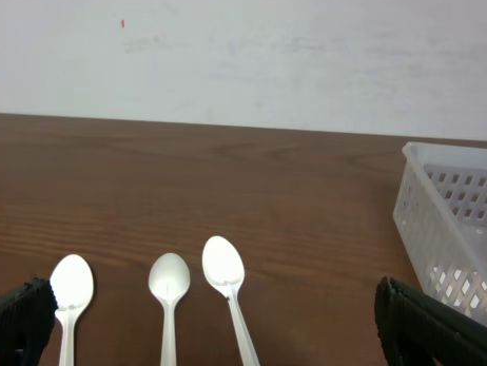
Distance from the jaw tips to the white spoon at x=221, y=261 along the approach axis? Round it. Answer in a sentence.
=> Only counting the approach direction, the white spoon at x=221, y=261 is forward of the fingertip plane by 18 centimetres.
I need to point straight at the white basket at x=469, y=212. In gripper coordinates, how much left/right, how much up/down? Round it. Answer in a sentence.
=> The in-plane displacement from the gripper axis to the white basket at x=469, y=212 amounts to 29 centimetres right and 13 centimetres down.
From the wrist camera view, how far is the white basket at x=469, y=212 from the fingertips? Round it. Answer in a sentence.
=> Right now, the white basket at x=469, y=212 is 41 centimetres from the gripper tips.
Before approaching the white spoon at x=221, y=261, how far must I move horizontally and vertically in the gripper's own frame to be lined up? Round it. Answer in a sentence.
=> The in-plane displacement from the gripper axis to the white spoon at x=221, y=261 amounts to 1 centimetre right and 14 centimetres down.
